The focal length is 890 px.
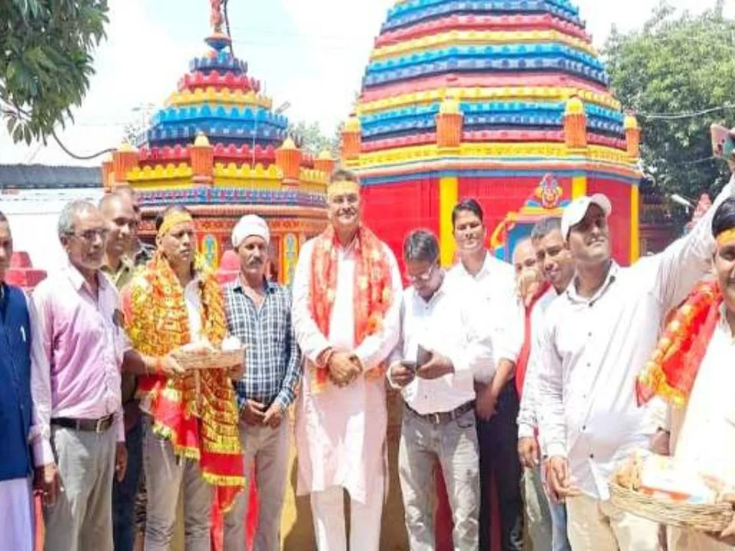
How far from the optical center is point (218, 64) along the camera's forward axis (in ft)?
45.2

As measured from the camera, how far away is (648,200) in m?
25.0

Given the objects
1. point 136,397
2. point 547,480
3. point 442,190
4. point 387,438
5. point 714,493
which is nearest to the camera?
point 714,493

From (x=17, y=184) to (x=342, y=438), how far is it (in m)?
18.7

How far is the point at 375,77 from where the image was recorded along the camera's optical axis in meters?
14.0

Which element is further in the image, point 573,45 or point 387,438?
point 573,45

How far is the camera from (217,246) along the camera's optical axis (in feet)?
41.7

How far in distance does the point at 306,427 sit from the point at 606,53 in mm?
24538

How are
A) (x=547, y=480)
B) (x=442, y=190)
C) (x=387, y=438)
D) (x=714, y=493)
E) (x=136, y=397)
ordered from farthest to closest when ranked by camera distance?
(x=442, y=190) > (x=387, y=438) > (x=136, y=397) > (x=547, y=480) > (x=714, y=493)

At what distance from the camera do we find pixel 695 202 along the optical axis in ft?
78.7

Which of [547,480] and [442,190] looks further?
[442,190]

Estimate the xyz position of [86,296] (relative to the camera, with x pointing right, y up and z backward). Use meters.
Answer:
(-1.14, -0.09, -3.56)

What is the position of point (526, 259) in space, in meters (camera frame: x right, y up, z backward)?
(0.78, 0.08, -4.42)

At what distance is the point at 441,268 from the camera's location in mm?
4311

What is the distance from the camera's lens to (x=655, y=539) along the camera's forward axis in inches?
114

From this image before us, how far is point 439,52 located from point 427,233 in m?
9.85

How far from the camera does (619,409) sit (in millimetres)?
3036

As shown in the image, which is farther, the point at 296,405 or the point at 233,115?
the point at 233,115

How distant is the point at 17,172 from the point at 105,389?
18883 mm

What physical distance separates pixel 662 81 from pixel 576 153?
12.1 m

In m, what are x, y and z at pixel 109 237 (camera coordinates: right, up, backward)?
(-1.20, 0.18, -4.08)

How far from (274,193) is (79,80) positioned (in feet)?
27.9

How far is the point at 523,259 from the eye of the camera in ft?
14.6
